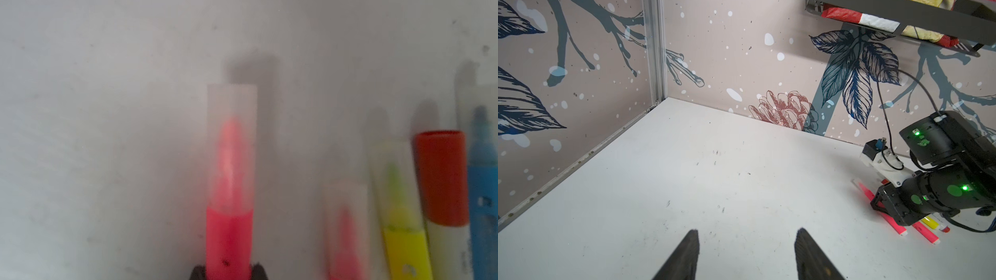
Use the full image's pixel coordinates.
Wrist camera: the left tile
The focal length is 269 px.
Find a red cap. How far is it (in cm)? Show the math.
Location: (441, 180)
Endpoints: (438, 131), (445, 225)
Apparent size = sqrt((445 - 438)^2 + (225 - 131)^2) = 94 px
Physical size ≈ 3.9 cm
Distance from the camera = focal length * physical size / apparent size = 269 * 3.9 / 94 = 11.2 cm
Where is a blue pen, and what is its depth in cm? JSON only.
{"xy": [492, 263], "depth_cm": 12.9}
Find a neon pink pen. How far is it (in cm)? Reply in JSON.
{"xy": [228, 242], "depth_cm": 7.9}
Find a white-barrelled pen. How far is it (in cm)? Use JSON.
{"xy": [446, 263], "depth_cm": 11.9}
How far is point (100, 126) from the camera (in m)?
0.084
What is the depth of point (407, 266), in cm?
11.4
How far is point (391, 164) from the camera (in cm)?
11.4
